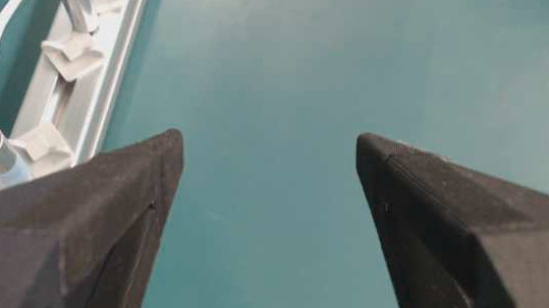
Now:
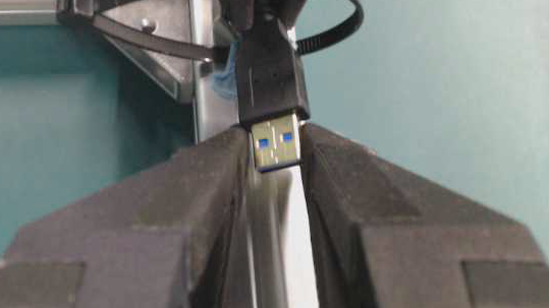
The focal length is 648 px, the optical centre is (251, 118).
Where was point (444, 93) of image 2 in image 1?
out of view
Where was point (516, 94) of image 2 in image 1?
out of view
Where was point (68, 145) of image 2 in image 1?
out of view
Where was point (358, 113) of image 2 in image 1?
out of view
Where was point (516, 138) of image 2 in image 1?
out of view
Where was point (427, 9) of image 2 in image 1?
out of view
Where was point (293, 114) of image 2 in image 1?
out of view
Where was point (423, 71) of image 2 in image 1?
out of view
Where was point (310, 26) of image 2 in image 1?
out of view
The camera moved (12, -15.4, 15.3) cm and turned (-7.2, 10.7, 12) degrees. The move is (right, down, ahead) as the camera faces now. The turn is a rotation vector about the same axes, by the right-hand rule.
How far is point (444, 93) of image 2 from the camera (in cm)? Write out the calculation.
In image 1: out of view, so can't triangulate
Depth by eye: about 22.3 cm
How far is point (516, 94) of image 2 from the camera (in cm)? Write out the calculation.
In image 1: out of view, so can't triangulate
Depth by eye: about 22.6 cm
